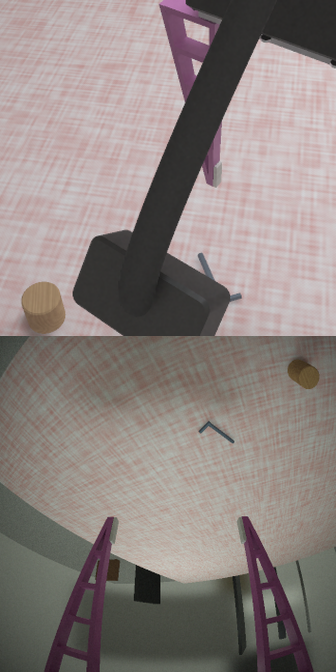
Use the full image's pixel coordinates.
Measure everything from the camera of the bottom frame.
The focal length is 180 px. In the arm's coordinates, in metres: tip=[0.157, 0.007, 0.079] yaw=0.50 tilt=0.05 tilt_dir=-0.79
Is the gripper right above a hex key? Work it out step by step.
Hex key: pixel (217, 430)
Spot straight below the gripper: (176, 412)
Error right in the image ≈ 0.059 m
Error up in the image ≈ -0.024 m
Image right, in the arm's axes = (cos(yaw), sin(yaw)) = (cos(0.50), sin(0.50)) = (0.878, 0.479)
Image up, in the arm's axes = (-sin(yaw), cos(yaw)) = (-0.479, 0.878)
Move = error right · image right + error up · image up = 0.059 · (0.878, 0.479) + (-0.024) · (-0.479, 0.878) = (0.063, 0.007) m
Target = tip + move = (0.157, 0.007) + (0.063, 0.007) = (0.220, 0.014) m
Distance to move = √(0.063² + 0.007²) = 0.063 m
Lined up (within 0.02 m)? 0.063 ≥ 0.02, so no
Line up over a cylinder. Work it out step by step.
Cylinder: pixel (303, 374)
Spot straight below the gripper: (176, 412)
Error right in the image ≈ 0.144 m
Error up in the image ≈ 0.083 m
Image right, in the arm's axes = (cos(yaw), sin(yaw)) = (cos(0.50), sin(0.50)) = (0.878, 0.479)
Image up, in the arm's axes = (-sin(yaw), cos(yaw)) = (-0.479, 0.878)
Move = error right · image right + error up · image up = 0.144 · (0.878, 0.479) + 0.083 · (-0.479, 0.878) = (0.087, 0.142) m
Target = tip + move = (0.157, 0.007) + (0.087, 0.142) = (0.244, 0.149) m
Distance to move = √(0.087² + 0.142²) = 0.167 m
Lined up before the move (within 0.02 m)? 0.167 ≥ 0.02, so no
